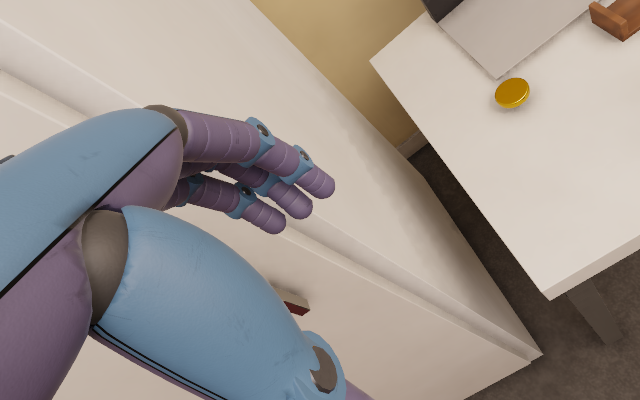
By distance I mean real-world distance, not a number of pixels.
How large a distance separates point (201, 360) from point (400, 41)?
1.091m

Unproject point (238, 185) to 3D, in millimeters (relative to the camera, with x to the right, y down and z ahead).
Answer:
(-41, -7, 221)

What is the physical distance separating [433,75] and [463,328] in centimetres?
53.6

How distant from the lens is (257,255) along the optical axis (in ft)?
1.543

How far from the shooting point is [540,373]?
127.9 cm

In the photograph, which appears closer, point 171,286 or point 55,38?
point 171,286

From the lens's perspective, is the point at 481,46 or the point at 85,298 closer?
the point at 85,298

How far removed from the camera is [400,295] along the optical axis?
65.5 centimetres

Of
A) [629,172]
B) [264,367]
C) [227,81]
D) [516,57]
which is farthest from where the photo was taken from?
[516,57]

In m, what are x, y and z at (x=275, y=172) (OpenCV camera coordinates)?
(-0.020, -0.013, 0.200)

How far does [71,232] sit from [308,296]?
506 mm

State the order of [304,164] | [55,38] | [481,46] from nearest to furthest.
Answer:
1. [304,164]
2. [55,38]
3. [481,46]

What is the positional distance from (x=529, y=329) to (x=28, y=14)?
1439 mm

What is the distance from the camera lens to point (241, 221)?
1.388 ft

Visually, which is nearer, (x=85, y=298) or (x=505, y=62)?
(x=85, y=298)

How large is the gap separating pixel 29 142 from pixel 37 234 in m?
0.278

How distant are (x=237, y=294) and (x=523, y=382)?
1.452 m

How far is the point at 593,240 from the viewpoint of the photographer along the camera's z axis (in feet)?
2.131

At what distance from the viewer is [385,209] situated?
802mm

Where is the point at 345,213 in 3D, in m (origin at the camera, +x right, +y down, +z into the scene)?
(0.034, 0.018, 0.584)

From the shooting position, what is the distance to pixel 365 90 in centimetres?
155.9

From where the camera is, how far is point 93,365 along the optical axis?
1.729 ft

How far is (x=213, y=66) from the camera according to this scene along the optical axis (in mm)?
530
